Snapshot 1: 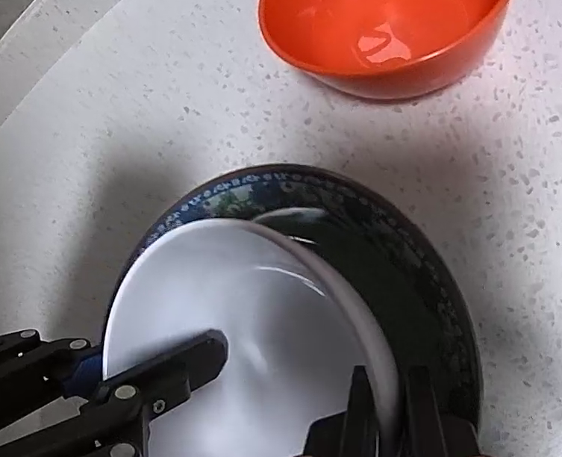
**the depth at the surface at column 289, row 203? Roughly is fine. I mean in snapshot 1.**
about 15 cm

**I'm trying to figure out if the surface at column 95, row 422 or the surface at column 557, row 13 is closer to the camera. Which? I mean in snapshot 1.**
the surface at column 95, row 422

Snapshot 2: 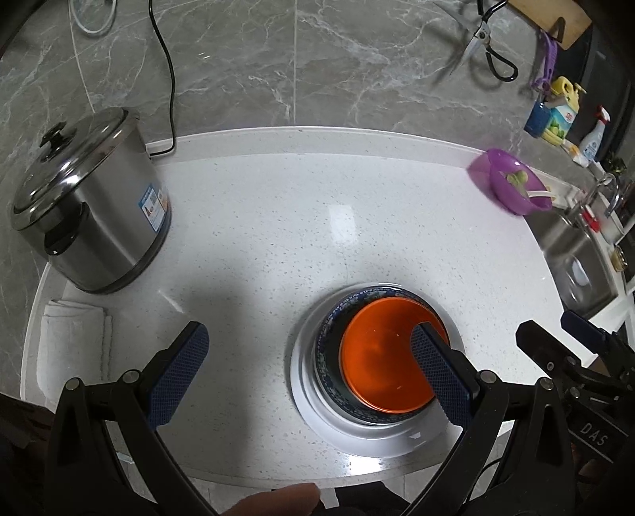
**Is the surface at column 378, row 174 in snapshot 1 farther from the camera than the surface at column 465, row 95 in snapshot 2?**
no

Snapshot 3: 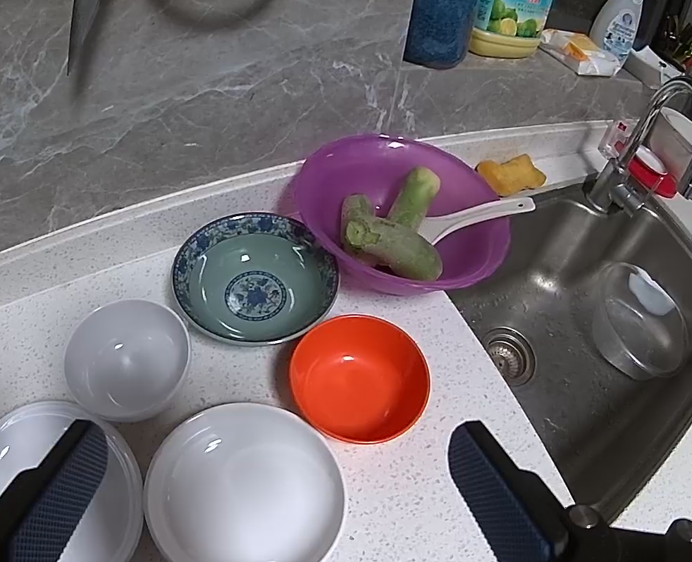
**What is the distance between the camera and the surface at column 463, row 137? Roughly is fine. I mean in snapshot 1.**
about 18 cm

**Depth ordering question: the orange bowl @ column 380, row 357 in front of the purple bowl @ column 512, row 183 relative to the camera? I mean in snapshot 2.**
yes

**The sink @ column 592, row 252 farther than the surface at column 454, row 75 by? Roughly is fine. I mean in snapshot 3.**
about 25 cm

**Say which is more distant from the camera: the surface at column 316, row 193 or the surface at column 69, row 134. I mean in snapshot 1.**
the surface at column 69, row 134

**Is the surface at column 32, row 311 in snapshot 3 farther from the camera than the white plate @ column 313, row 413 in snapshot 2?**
yes

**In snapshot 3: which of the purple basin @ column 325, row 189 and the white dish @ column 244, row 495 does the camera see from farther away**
the purple basin

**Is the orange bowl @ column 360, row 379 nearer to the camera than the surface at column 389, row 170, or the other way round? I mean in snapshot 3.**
the orange bowl @ column 360, row 379

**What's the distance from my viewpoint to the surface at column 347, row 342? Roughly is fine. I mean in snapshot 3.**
about 39 cm

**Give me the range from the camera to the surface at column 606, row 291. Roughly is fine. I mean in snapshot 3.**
about 72 cm

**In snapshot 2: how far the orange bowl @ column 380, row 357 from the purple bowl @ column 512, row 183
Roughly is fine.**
about 48 cm

